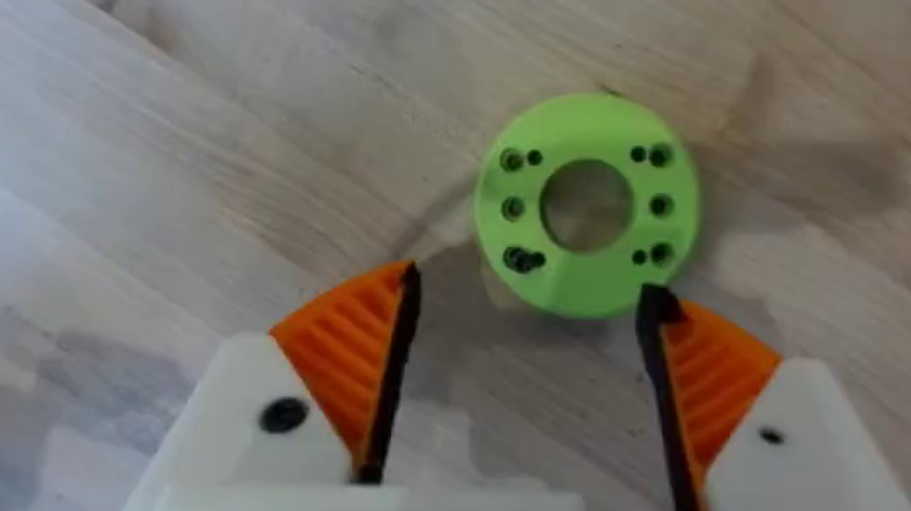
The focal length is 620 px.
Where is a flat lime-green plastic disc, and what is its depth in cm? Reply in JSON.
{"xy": [590, 124], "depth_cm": 23.8}
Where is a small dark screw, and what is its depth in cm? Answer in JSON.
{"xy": [517, 263], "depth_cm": 24.8}
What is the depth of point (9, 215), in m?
0.275
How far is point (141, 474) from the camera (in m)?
0.282
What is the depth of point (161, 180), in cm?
27.0
